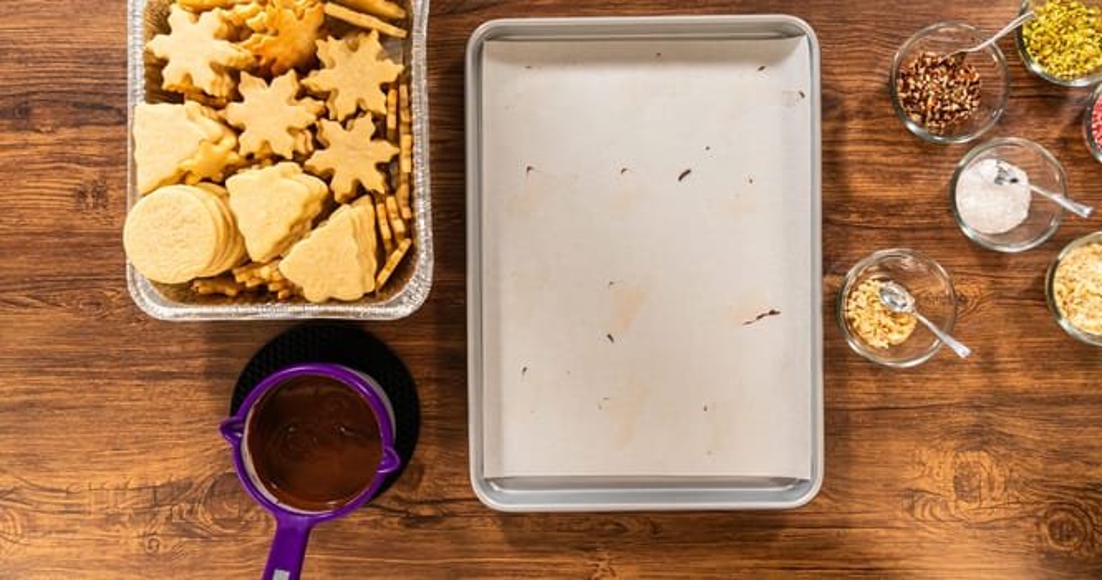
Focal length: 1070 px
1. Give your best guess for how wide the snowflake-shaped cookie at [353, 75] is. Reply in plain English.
Edge to edge, the snowflake-shaped cookie at [353, 75] spans 8.1 centimetres.
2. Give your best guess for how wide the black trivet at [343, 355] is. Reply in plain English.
Edge to edge, the black trivet at [343, 355] spans 15.7 centimetres.
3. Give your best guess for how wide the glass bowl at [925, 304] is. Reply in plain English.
Edge to edge, the glass bowl at [925, 304] spans 11.1 centimetres.
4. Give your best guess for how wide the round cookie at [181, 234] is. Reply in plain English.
Edge to edge, the round cookie at [181, 234] spans 9.3 centimetres.
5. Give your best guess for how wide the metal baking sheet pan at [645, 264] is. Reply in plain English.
Edge to edge, the metal baking sheet pan at [645, 264] spans 32.8 centimetres.
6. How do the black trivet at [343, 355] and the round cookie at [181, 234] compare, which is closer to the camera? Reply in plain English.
Measured from the camera, the closer of the black trivet at [343, 355] and the round cookie at [181, 234] is the round cookie.
